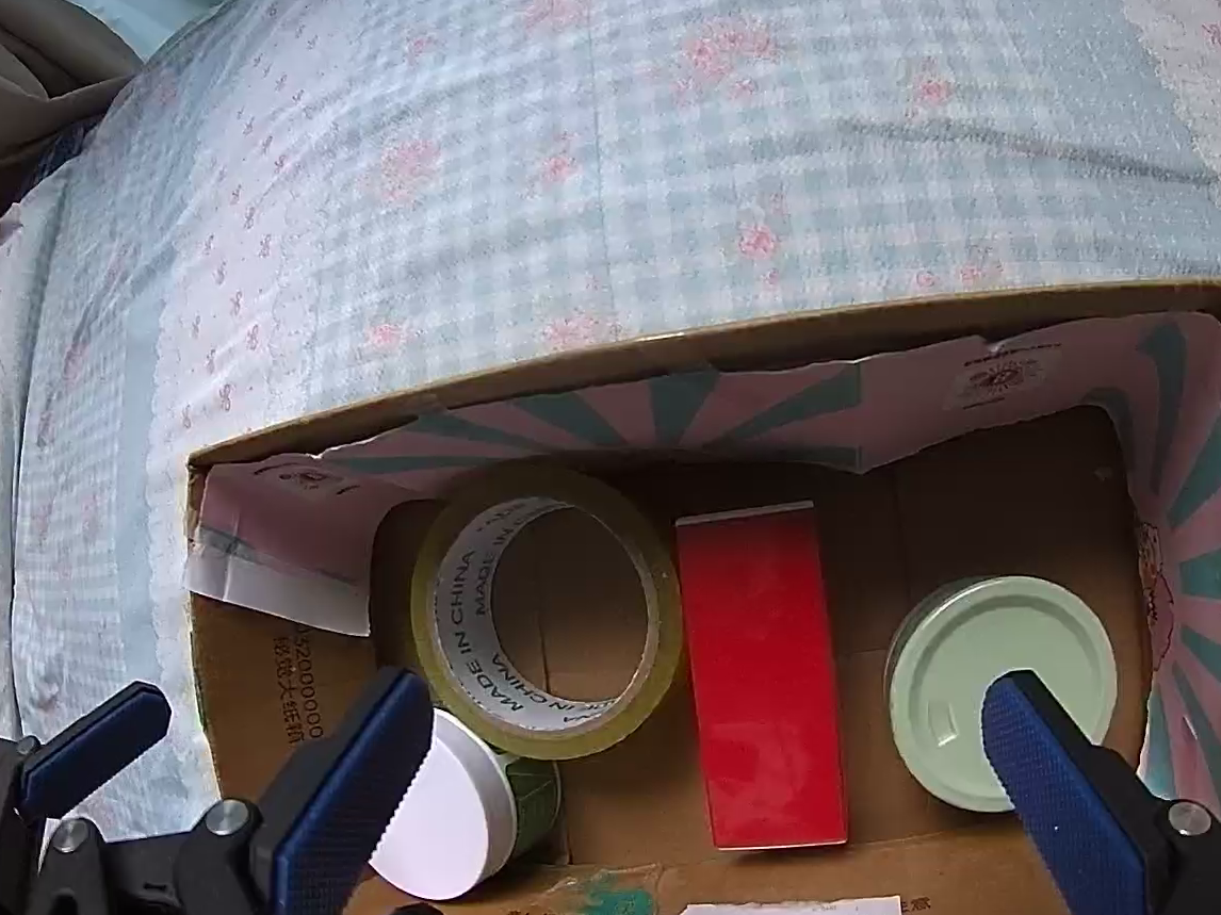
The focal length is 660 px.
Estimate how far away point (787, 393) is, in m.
0.152
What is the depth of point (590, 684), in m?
0.232
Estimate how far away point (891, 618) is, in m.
0.209
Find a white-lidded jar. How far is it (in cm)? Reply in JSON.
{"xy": [446, 803], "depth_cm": 18.2}
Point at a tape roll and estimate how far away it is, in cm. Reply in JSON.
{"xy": [548, 611], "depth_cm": 23.8}
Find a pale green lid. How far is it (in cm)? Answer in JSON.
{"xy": [975, 652], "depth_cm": 16.7}
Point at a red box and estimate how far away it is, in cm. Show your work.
Pixel: (766, 681)
Edge pixels: (693, 688), (836, 672)
Span in pixels = sqrt((836 - 693)^2 + (688 - 672)^2) = 144 px
Physical span ≈ 4.2 cm
Distance = focal length * physical span / span in pixels = 660 * 4.2 / 144 = 19.2 cm
